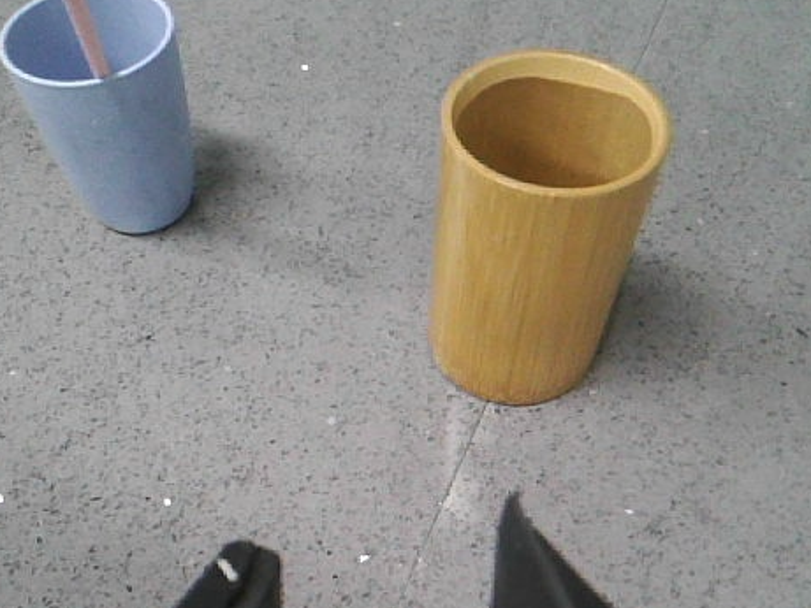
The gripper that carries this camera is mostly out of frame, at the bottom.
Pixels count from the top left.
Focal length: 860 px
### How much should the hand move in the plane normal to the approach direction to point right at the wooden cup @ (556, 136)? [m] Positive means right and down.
[0.073, -0.032]

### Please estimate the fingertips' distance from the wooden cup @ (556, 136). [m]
0.281

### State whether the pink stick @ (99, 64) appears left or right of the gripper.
left

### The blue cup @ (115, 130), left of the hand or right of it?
left

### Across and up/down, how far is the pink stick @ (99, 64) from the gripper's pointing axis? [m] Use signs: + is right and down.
[-0.120, -0.059]

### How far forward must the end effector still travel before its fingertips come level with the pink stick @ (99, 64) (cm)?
29.7

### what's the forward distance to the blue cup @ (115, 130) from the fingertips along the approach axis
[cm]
30.7

